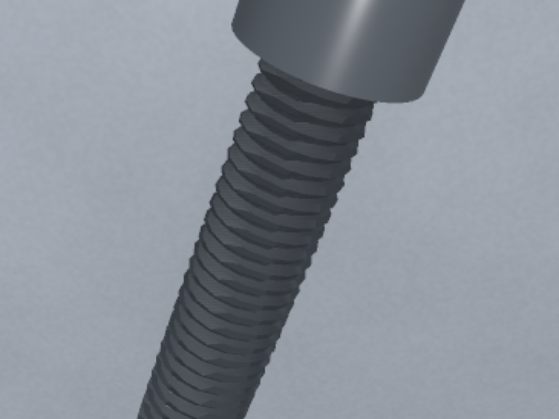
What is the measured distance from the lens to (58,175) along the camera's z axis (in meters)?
0.10

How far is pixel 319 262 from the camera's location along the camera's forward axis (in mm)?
103

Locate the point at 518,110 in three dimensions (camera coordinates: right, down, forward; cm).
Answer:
(2.5, -1.0, 9.4)

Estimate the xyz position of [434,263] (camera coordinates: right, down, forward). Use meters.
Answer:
(0.018, 0.006, 0.104)

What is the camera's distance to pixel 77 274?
0.337 ft

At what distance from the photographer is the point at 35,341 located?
0.11 m

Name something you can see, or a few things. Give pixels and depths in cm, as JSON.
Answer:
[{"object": "bolt", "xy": [293, 147], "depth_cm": 8.0}]

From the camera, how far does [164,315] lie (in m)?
0.11

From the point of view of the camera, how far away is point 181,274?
10.3 cm

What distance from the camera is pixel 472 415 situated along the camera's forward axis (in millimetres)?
116

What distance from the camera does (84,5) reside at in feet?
0.28
